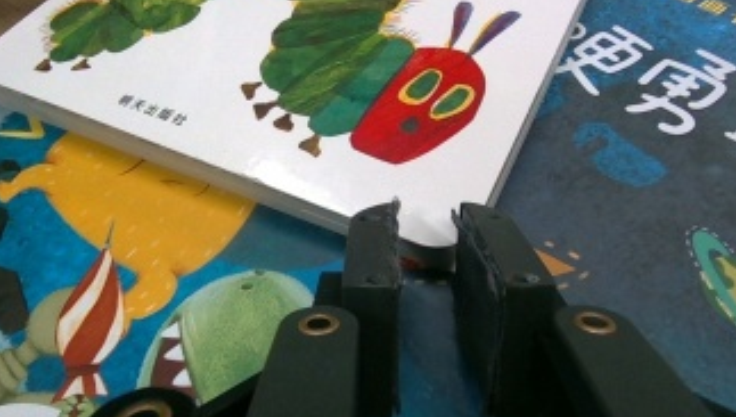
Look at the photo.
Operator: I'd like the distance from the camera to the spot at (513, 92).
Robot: The depth of the spot at (513, 92) is 115mm.
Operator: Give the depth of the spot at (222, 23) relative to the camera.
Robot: The camera depth at the spot at (222, 23) is 164mm.
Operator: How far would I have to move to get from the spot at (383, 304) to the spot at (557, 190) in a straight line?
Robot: Straight-line distance, the spot at (383, 304) to the spot at (557, 190): 70mm.
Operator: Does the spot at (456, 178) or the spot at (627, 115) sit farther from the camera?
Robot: Of the pair the spot at (456, 178) and the spot at (627, 115), the one farther out is the spot at (627, 115).
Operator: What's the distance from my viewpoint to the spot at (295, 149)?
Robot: Seen from the camera, the spot at (295, 149) lies at a depth of 117mm.
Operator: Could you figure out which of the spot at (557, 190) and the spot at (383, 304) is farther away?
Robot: Of the spot at (557, 190) and the spot at (383, 304), the one with the larger depth is the spot at (557, 190).
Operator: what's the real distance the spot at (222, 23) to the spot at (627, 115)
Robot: The distance of the spot at (222, 23) from the spot at (627, 115) is about 127mm.
